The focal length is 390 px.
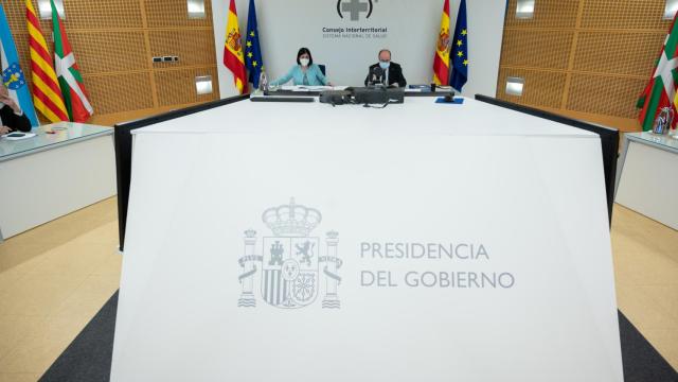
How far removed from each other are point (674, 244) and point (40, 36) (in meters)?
6.87

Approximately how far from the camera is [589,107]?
556 cm

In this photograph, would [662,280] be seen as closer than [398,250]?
No

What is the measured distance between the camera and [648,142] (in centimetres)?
331

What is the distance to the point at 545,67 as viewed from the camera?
5.72 meters

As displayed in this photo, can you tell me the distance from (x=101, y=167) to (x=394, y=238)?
146 inches

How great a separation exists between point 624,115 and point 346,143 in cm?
581

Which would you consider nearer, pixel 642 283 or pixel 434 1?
pixel 642 283

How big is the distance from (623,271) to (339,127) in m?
2.66

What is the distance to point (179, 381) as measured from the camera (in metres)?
0.91

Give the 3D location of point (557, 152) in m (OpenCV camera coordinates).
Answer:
(0.59, -0.10, 1.05)

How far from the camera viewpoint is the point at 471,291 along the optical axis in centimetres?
96

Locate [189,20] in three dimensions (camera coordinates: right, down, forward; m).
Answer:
(-2.28, -2.59, 5.91)

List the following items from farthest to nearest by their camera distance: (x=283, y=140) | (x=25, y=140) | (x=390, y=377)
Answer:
1. (x=25, y=140)
2. (x=283, y=140)
3. (x=390, y=377)

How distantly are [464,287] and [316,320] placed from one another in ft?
1.23

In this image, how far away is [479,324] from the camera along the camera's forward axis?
36.7 inches

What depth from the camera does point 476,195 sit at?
1021mm

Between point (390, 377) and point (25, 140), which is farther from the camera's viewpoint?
point (25, 140)

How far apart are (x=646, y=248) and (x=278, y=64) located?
5073mm

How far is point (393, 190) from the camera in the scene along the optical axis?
3.37 ft

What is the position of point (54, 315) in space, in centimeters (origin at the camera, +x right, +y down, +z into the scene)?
(-166, 73, 226)

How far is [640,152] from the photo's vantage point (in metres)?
3.45

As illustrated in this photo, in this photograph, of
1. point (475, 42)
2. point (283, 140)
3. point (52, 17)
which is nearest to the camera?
point (283, 140)
